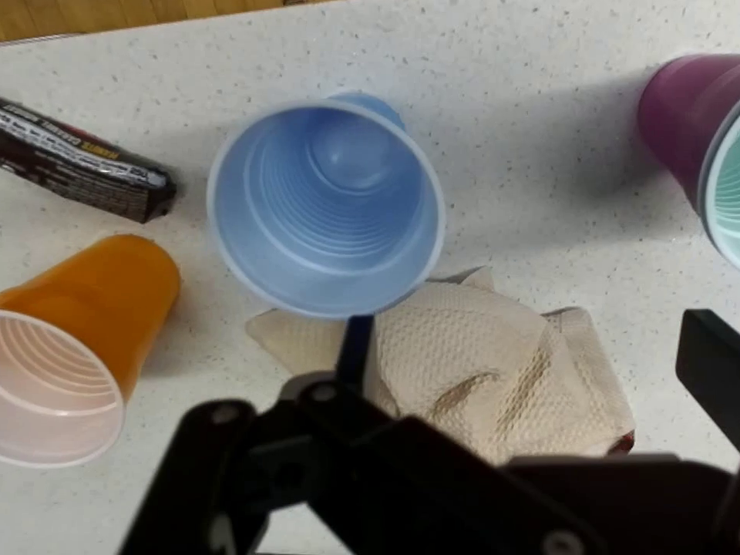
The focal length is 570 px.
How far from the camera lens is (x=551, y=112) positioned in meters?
0.31

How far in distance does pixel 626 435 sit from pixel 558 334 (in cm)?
11.5

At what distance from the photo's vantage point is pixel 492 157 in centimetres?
32.2

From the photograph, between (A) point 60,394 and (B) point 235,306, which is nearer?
(A) point 60,394

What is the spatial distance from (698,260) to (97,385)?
36.4 centimetres

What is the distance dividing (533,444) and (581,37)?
24.3 centimetres

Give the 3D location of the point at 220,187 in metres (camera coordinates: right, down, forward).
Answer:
(-0.057, -0.035, 0.225)

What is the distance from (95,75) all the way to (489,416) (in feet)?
0.98

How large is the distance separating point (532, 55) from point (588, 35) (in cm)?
3.0

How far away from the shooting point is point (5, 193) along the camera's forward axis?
35.6 cm

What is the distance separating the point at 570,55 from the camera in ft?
0.96

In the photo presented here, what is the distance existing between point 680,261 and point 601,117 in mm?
110

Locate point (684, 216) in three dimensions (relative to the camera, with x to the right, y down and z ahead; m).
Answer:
(0.192, -0.037, 0.329)

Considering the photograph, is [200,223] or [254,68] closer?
[254,68]

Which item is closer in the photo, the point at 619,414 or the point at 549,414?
the point at 549,414

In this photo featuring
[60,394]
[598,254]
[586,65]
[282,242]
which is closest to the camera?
[282,242]

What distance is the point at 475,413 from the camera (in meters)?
0.35

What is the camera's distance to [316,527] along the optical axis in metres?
0.49

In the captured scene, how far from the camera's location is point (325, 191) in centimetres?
31.9

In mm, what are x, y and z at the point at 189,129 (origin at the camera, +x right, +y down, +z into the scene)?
(-101, -83, 328)

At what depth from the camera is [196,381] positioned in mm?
418

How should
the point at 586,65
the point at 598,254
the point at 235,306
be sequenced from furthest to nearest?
1. the point at 235,306
2. the point at 598,254
3. the point at 586,65

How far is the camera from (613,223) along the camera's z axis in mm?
335
